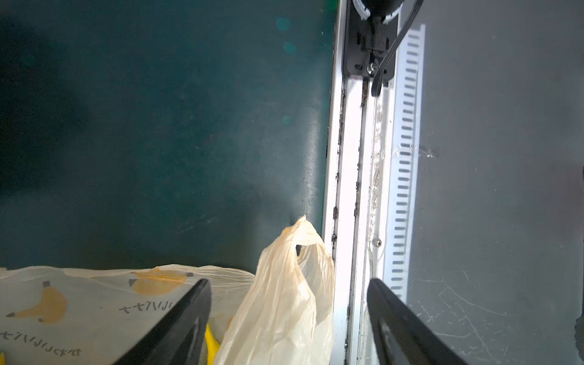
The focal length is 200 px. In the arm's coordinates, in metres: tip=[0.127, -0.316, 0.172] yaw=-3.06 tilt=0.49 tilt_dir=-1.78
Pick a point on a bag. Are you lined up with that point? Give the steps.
Bag: at (76, 316)
Spot straight below the gripper: (266, 220)
Error right in the image ≈ -0.204 m
Error up in the image ≈ -0.090 m
Image right, in the arm's axes = (cos(yaw), sin(yaw)) = (cos(-3.06), sin(-3.06)) = (-0.997, -0.082)
Image up, in the arm's axes = (-sin(yaw), cos(yaw)) = (0.082, -0.997)
Move = error right × image right + error up × image up = -0.204 × (-0.997, -0.082) + (-0.090) × (0.082, -0.997) = (0.196, 0.106) m
Target = tip + move = (0.127, -0.316) + (0.196, 0.106) = (0.323, -0.210) m
Distance to move = √(0.196² + 0.106²) = 0.223 m
Lined up (within 0.02 m)? 0.223 ≥ 0.02, so no
